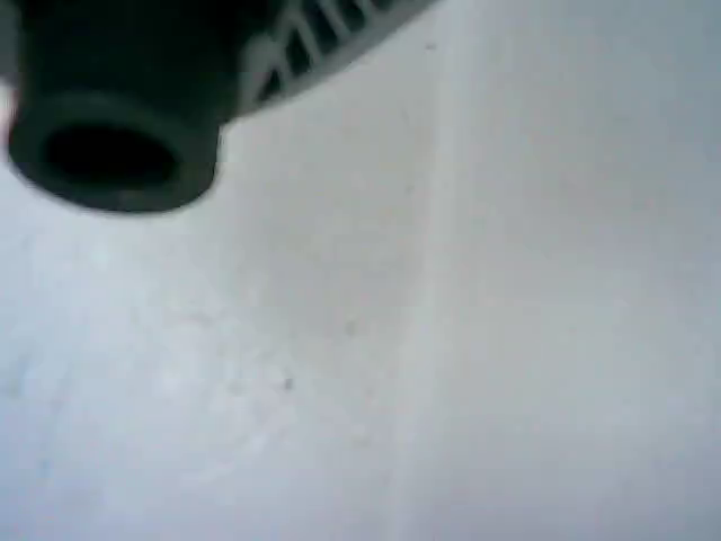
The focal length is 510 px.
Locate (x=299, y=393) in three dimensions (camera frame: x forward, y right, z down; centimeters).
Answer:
(22.8, -3.3, 5.5)

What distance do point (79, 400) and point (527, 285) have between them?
8.30 inches

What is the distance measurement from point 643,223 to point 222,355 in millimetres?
201

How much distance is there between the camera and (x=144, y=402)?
23.2cm

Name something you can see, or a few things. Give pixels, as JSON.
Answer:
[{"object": "held sleeve", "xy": [112, 135]}]

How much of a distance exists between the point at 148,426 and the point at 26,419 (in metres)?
0.058

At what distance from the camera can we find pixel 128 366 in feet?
0.775

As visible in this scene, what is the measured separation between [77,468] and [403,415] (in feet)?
0.485

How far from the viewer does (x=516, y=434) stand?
215mm

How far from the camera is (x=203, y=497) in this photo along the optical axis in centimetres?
22.1

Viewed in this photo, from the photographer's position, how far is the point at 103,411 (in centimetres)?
23.3

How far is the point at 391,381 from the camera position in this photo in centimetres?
22.5

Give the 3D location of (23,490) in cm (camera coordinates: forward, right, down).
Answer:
(22.6, -15.6, 9.8)

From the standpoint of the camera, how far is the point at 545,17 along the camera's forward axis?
0.257 metres

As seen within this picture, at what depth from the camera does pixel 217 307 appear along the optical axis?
0.239m
